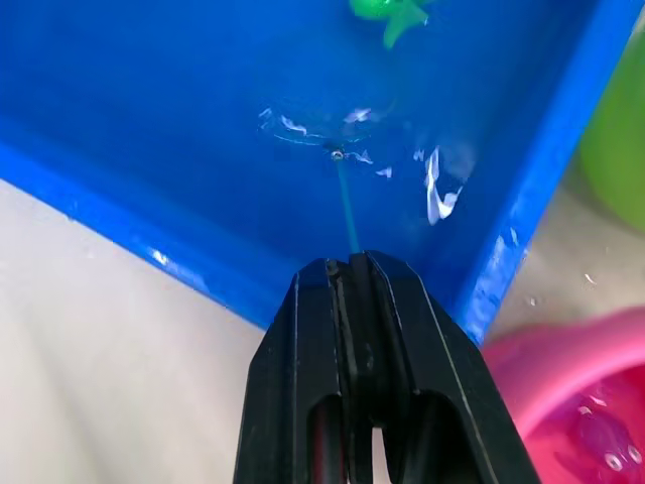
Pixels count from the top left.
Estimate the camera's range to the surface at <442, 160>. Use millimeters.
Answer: ~157 mm
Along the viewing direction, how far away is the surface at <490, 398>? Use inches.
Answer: ~2.2 in
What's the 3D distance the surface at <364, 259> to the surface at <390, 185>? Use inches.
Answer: ~3.1 in
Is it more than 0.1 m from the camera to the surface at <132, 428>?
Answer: yes
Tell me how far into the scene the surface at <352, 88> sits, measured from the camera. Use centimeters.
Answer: ~16.2 cm
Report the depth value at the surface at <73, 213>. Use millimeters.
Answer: ~115 mm
